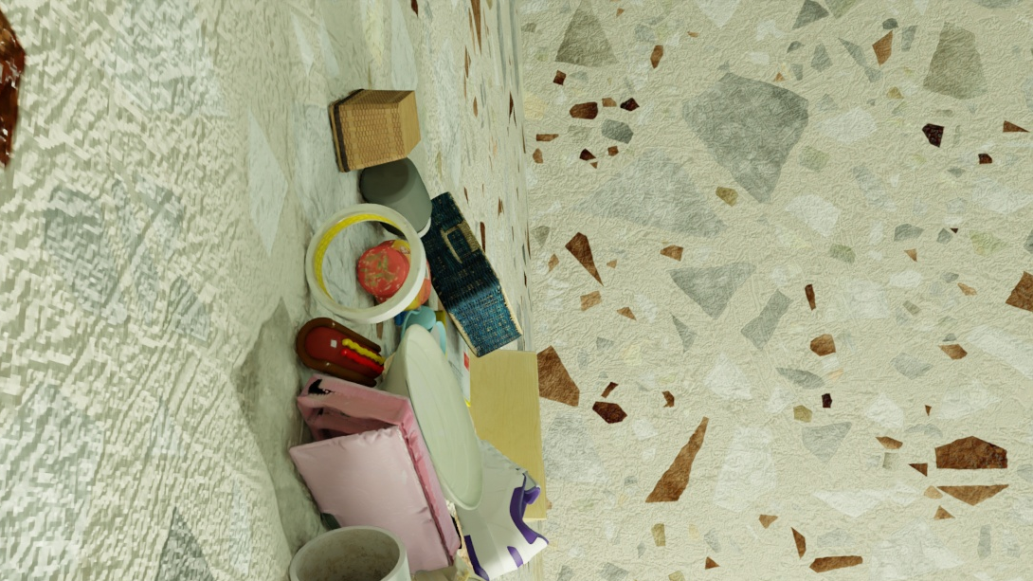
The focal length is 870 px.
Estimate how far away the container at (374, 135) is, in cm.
82.2
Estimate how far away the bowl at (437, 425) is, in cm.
80.0
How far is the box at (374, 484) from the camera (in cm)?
70.3
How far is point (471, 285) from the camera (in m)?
1.04
